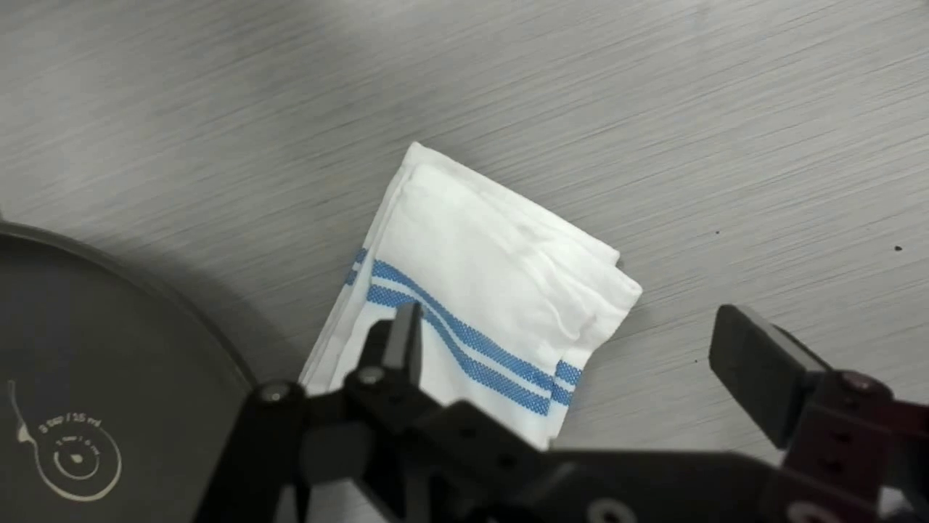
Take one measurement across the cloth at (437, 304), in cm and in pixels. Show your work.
Physical span ≈ 14.4 cm
Edges: (354, 263), (580, 376)
Span in pixels = √((580 − 354)² + (376 − 263)²) = 253 px
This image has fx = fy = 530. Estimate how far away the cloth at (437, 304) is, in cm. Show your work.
Distance = focal length × physical span / span in pixels = 530 × 14.4 / 253 = 30.2 cm
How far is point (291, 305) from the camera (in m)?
0.32
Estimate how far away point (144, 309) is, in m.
0.32
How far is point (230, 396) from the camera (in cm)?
33.1
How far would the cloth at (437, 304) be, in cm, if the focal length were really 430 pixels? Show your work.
Distance = focal length × physical span / span in pixels = 430 × 14.4 / 253 = 24.5 cm
